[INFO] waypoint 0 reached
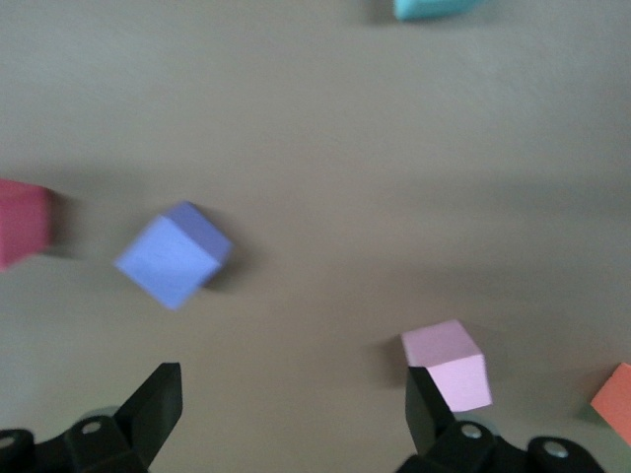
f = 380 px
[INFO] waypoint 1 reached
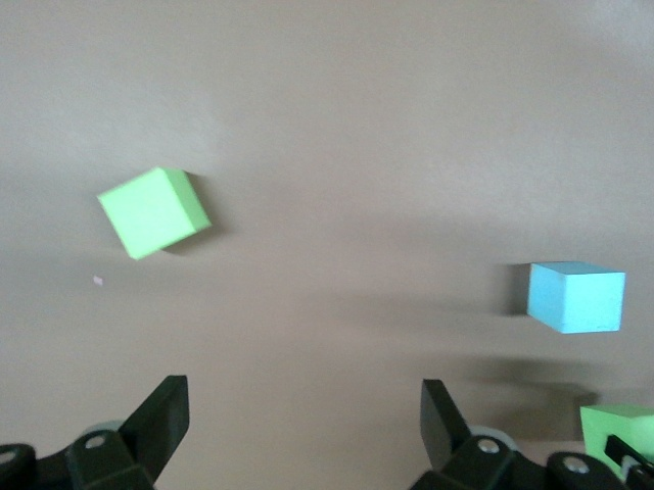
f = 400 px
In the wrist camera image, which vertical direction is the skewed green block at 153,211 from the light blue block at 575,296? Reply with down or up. Up
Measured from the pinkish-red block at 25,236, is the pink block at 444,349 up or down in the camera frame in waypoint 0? Down
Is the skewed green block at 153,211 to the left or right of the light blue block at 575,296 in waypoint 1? Left
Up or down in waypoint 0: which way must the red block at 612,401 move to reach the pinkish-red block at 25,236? Up
